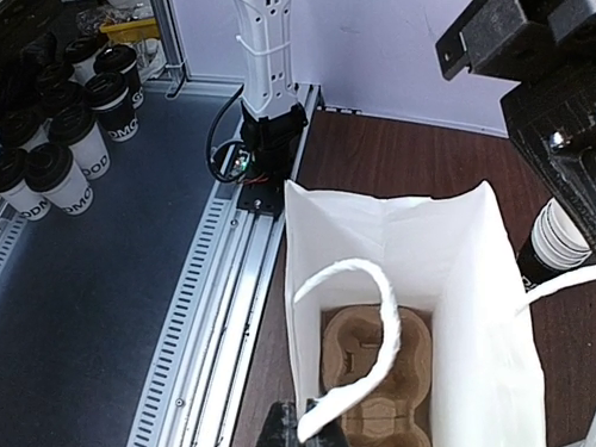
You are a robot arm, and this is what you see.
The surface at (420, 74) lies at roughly 700 millimeters from the camera.
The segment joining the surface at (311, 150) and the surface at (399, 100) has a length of 226 millimeters.
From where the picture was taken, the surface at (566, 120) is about 99 millimeters away.
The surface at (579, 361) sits 466 millimeters from the camera.
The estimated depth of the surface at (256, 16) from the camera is 391 millimeters.
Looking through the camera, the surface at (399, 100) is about 758 millimeters away.
